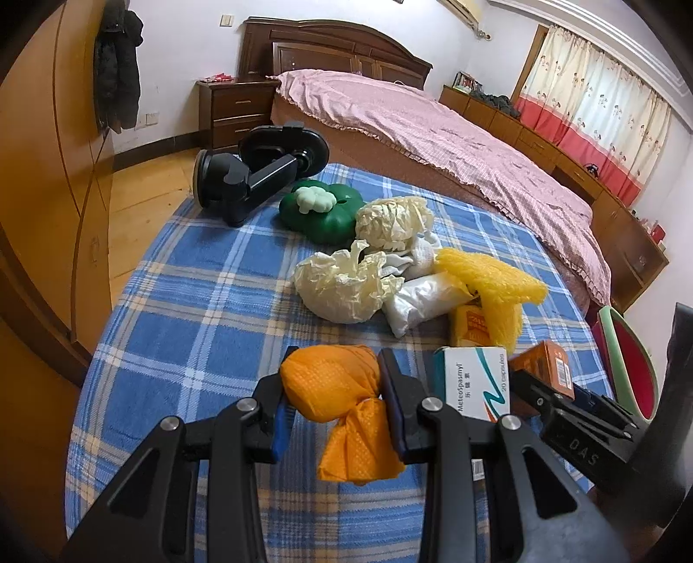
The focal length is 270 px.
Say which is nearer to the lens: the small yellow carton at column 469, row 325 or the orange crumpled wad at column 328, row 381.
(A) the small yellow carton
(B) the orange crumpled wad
B
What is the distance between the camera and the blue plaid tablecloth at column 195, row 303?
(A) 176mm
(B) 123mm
A
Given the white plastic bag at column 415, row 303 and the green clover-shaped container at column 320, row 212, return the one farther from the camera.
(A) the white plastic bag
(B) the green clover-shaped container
B
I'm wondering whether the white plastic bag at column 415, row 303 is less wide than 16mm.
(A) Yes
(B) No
B
